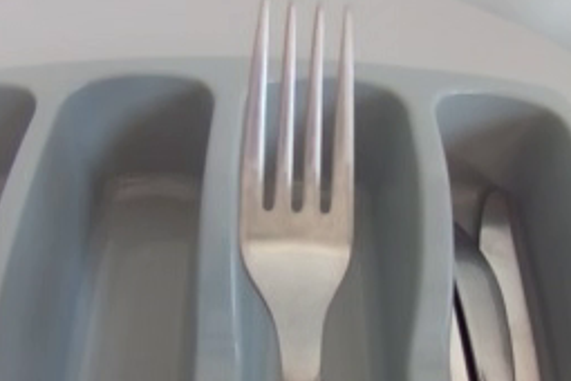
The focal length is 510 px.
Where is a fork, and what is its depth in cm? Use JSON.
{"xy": [296, 222], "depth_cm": 8.9}
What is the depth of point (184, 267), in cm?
18.7
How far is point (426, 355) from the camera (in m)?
0.153
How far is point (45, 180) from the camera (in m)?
0.150
